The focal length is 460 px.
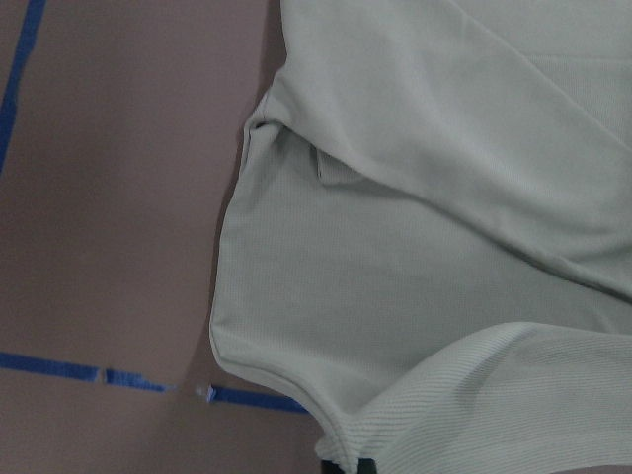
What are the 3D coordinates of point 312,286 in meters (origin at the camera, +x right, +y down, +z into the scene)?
(-0.003, 0.036, 0.349)

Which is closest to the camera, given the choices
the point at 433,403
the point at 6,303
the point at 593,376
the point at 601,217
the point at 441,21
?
the point at 433,403

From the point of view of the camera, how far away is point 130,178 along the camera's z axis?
1.046 ft

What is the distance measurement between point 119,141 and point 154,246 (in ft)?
0.249

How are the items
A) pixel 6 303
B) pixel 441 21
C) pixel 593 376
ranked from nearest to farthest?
1. pixel 6 303
2. pixel 593 376
3. pixel 441 21

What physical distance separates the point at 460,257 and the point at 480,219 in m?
0.036

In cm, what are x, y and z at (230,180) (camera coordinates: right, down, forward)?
(-6.3, -4.3, 33.5)

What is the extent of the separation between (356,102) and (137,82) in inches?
6.33

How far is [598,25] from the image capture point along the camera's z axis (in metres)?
0.411

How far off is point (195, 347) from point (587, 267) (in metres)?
0.344

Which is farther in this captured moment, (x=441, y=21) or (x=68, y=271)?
(x=441, y=21)

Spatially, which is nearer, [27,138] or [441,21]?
[27,138]

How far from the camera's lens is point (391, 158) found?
1.198ft

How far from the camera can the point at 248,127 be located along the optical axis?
33.6cm

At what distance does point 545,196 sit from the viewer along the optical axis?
0.401 meters

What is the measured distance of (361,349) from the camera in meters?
0.359

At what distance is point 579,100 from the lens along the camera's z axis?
40.8 cm

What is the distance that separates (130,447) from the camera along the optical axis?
31.8 cm

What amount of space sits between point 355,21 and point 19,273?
302 millimetres

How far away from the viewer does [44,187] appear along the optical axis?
0.306 m

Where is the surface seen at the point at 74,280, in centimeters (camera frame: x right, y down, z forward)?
(-16.4, 2.8, 31.0)

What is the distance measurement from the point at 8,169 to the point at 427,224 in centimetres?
30.3

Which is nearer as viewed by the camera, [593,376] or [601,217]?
[593,376]
